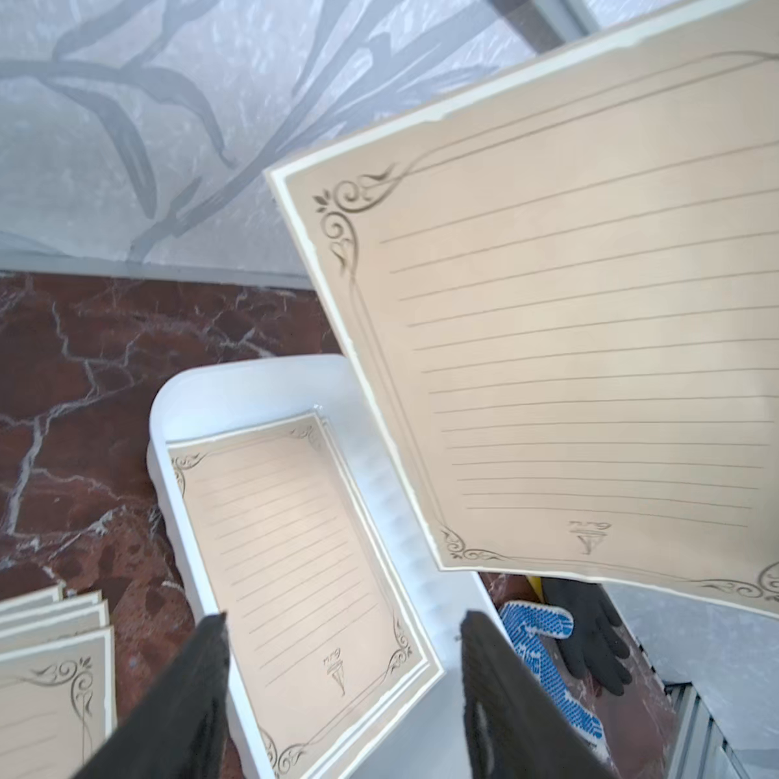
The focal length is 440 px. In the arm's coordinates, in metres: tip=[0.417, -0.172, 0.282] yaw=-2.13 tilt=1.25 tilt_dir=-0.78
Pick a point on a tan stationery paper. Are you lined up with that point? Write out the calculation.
Tan stationery paper: pixel (337, 663)
Going straight down, the gripper lands at: (97, 734)
Offset right in the image: about 0.169 m
Offset up in the image: about 0.052 m
Image right, in the arm's axes = (cos(yaw), sin(yaw)) = (cos(-2.13), sin(-2.13)) = (-0.531, -0.848)
Image up, in the arm's axes = (-sin(yaw), cos(yaw)) = (0.848, -0.531)
Move = offset right * image right + offset up * image up = 0.169 * (-0.531, -0.848) + 0.052 * (0.848, -0.531) = (-0.046, -0.171) m
Goal = tip + move = (0.417, -0.172) + (-0.046, -0.171) = (0.371, -0.343) m
Distance to move = sqrt((-0.046)^2 + (-0.171)^2) = 0.177 m
Lined up (within 0.02 m)? 0.177 >= 0.02, so no
